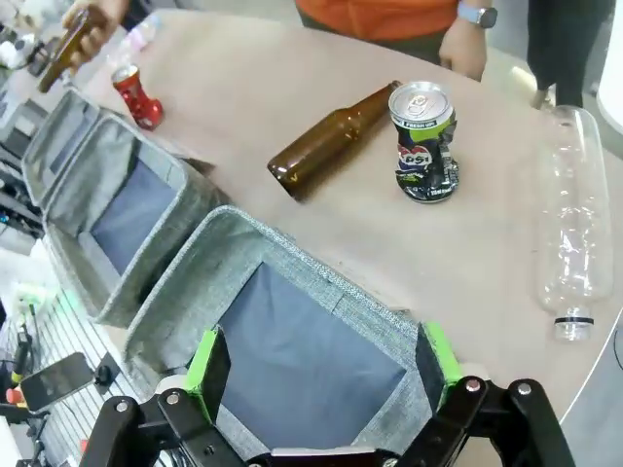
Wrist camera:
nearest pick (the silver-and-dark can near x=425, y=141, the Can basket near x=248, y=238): the silver-and-dark can
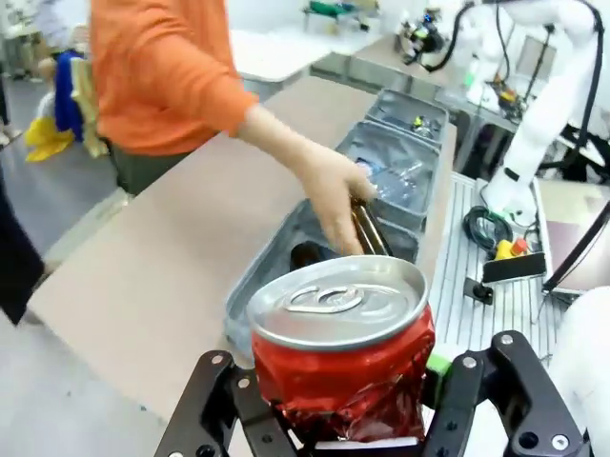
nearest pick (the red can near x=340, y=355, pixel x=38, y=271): the red can near x=340, y=355
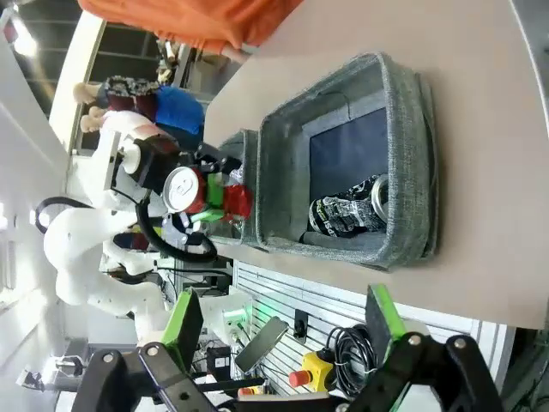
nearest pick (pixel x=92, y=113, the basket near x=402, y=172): the basket near x=402, y=172
